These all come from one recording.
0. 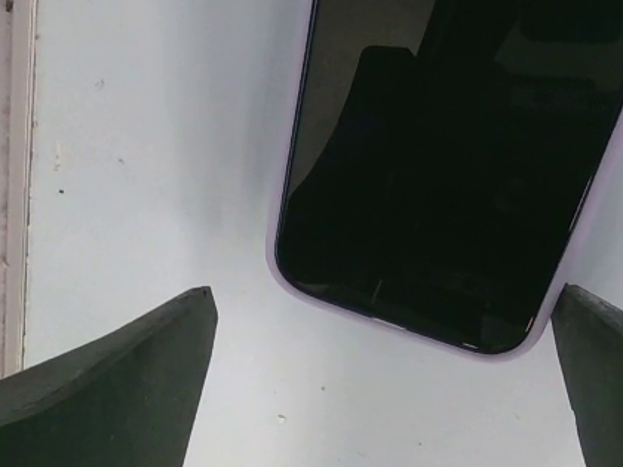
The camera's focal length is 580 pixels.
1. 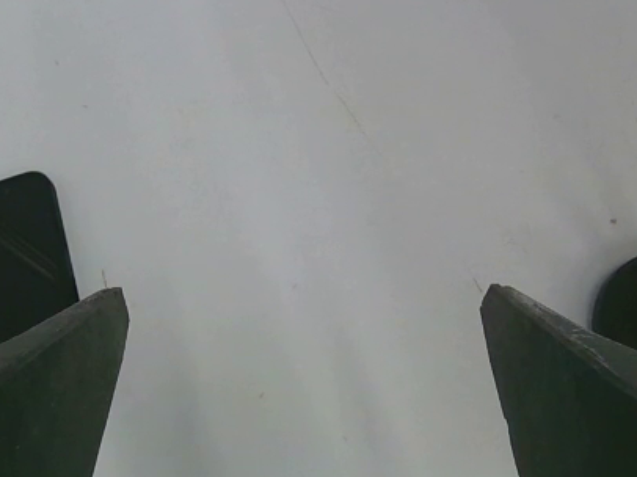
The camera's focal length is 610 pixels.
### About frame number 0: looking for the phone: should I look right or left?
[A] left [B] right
B

